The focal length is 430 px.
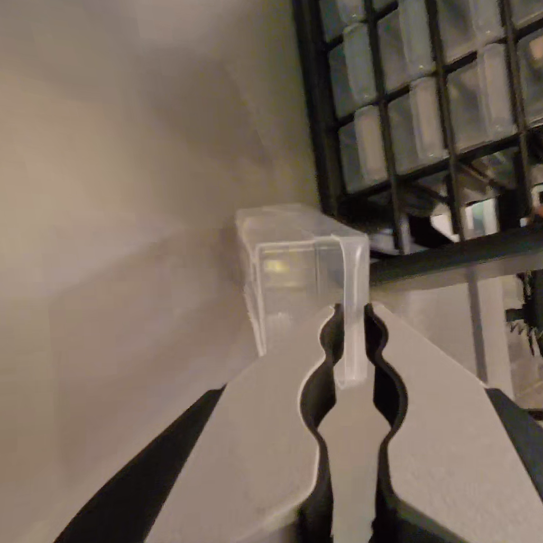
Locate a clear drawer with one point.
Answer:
(298, 264)

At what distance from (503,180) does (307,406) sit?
0.34 metres

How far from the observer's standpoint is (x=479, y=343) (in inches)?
23.11

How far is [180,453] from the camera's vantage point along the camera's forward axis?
79 mm

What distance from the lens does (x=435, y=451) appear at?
2.76 inches

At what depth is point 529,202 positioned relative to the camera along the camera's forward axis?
0.823 feet

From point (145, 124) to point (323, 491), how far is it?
0.24m

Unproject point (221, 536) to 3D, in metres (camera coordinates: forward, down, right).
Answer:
(0.061, 0.040, -0.007)

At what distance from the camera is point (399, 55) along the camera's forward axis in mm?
328

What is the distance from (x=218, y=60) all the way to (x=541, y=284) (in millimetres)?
1883

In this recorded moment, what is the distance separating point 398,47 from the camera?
32.9 centimetres

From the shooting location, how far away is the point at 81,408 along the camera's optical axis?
20.1cm

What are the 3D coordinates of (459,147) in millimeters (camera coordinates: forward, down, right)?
(290, -82, 131)

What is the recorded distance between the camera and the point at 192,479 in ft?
0.24
